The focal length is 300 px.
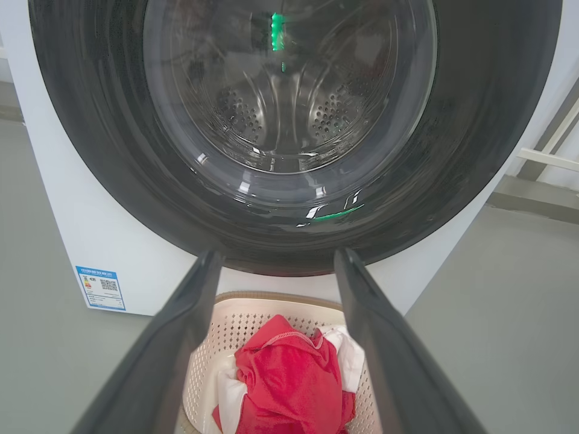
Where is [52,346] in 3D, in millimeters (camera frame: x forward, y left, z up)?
(505, 428, -235)

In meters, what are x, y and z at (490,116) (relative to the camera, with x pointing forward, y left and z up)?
(0.295, -0.201, 0.100)

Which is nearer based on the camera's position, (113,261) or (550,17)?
(550,17)

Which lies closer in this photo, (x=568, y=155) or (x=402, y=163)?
(x=402, y=163)

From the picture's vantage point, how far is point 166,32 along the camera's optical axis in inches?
11.63

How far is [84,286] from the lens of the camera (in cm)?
51.9

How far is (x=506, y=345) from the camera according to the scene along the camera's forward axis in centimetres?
69.2

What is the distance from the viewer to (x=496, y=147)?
0.31 meters

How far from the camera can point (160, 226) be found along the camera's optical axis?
0.38 m

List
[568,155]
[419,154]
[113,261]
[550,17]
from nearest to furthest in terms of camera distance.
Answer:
[550,17]
[419,154]
[113,261]
[568,155]

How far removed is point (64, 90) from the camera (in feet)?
0.91

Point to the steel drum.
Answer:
(283, 108)

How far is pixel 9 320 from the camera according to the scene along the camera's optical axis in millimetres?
521

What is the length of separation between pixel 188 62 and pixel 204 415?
0.50 meters

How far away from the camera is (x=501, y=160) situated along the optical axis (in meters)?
0.32

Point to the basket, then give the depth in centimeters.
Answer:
[228,320], 51.4 centimeters

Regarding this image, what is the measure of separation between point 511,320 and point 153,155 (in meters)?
0.90

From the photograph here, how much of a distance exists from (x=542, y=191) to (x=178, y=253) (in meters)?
1.57

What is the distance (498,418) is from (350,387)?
1.065 feet
